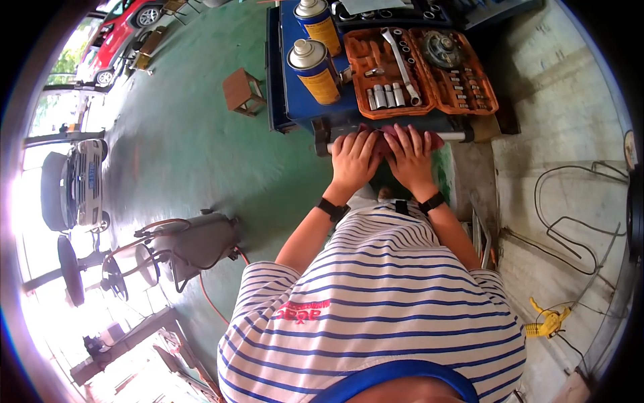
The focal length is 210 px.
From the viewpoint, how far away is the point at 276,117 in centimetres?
54.9

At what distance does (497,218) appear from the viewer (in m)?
0.59

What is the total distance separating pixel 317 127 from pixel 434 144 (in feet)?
0.83

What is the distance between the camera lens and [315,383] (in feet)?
0.41

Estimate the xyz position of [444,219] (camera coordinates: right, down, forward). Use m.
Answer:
(0.235, 0.008, 0.373)

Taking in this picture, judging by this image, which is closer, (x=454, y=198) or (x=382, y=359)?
(x=382, y=359)

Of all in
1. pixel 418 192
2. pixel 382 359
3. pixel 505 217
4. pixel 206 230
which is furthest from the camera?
pixel 206 230

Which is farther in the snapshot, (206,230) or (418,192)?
(206,230)

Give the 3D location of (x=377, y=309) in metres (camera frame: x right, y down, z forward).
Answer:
(0.047, 0.090, 0.181)

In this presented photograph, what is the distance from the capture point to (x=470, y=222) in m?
0.59

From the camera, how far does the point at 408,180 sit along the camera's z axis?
421 millimetres

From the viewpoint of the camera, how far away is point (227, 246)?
4.497 feet

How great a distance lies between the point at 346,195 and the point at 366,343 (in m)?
0.32

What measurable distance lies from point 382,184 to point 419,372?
1.19 meters

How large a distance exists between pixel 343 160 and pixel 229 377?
40.2cm

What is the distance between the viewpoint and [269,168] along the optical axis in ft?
4.62

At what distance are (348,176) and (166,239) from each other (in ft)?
3.26

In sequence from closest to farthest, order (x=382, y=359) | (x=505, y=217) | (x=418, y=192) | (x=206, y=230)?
(x=382, y=359) < (x=418, y=192) < (x=505, y=217) < (x=206, y=230)

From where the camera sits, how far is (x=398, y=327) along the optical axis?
16.2 centimetres

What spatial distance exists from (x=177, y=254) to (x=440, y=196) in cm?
115.5

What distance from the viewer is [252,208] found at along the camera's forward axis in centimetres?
154.8

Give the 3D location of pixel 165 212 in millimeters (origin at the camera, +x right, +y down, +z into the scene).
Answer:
(-1830, -44, 1784)
